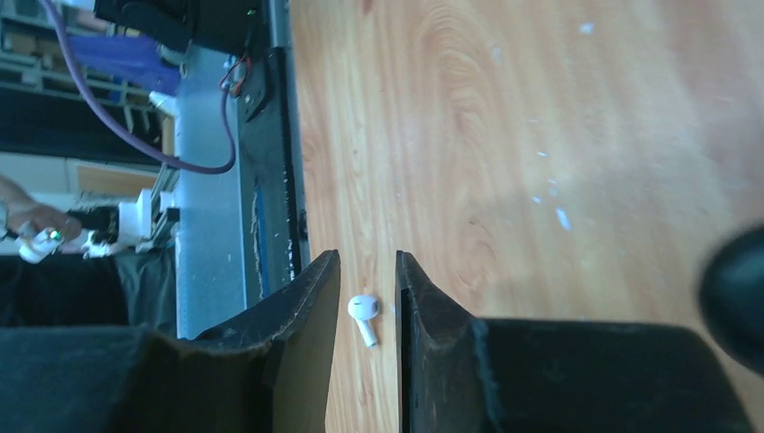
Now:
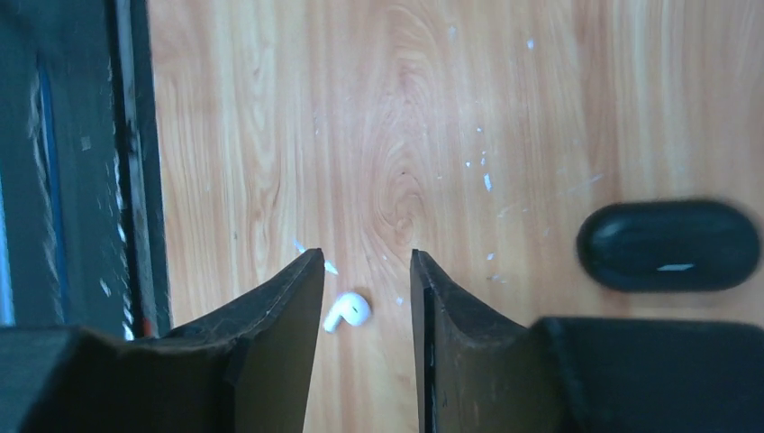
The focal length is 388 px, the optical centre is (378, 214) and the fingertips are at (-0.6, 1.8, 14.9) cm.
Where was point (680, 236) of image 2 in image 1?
out of view
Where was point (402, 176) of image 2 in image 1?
[471, 226]
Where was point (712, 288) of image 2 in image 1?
out of view
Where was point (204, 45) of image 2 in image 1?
[326, 141]
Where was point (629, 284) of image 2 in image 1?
out of view
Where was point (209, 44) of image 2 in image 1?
[328, 139]
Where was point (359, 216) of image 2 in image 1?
[438, 277]
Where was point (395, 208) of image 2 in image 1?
[468, 265]
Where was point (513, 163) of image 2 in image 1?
[590, 185]
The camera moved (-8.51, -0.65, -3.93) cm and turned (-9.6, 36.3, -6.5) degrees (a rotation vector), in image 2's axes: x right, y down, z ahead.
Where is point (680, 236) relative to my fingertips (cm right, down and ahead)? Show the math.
Match in image 1: out of view, so can't triangulate
Depth by eye ≈ 15.5 cm
Right of the camera ≈ 12.3 cm
Down from the camera ≈ 0.9 cm
Offset = (right, down, depth) - fingertips = (12.3, 0.9, 15.5) - (-0.6, 1.8, 14.9) = (12.9, -0.9, 0.6) cm
Between the fingers? no
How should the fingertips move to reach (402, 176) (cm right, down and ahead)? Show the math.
Match in image 1: (471, 226)
Lens distortion: small
With the camera's turn undone = (471, 226) rotated by (9.6, -36.3, 6.5) degrees = (216, 153)
Shift in x = 216 - 402 = -186 px
Pixels from centre = 216 - 378 = -162 px
Depth = (focal length · move right - pixels from centre · move ahead) / shift = (388 · (-8.51) - (-162) · (-3.93)) / (-186) = (-3301.88 - 636.66) / (-186) = -3938.54 / (-186) = 21.2 cm
Right of the camera = (x - centre x) · depth / focal length = (402 - 378) · 21.2 / 388 = 1.3 cm
Down from the camera = (y - centre y) · depth / focal length = (176 - 214) · 21.2 / 388 = -2.1 cm
Offset = (right, down, depth) - fingertips = (1.3, -2.1, 21.2) - (-0.6, 1.8, 14.9) = (1.9, -3.9, 6.3) cm
Between the fingers? no
